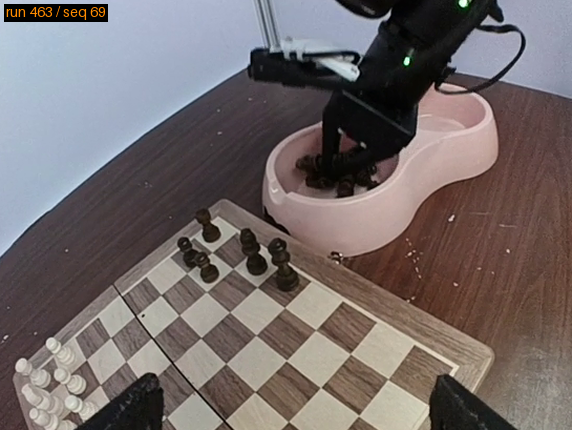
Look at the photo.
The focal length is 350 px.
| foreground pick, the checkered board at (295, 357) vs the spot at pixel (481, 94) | The checkered board at (295, 357) |
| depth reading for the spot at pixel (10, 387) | 25.8 centimeters |
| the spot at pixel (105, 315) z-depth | 27.7 centimeters |
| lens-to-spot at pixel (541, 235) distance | 27.2 centimeters |
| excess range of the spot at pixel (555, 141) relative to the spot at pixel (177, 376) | 13.9 centimeters |
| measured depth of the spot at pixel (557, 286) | 23.3 centimeters |
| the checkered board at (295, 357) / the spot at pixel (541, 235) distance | 25.1 centimeters |
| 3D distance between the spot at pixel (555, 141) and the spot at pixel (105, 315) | 55.3 centimeters |
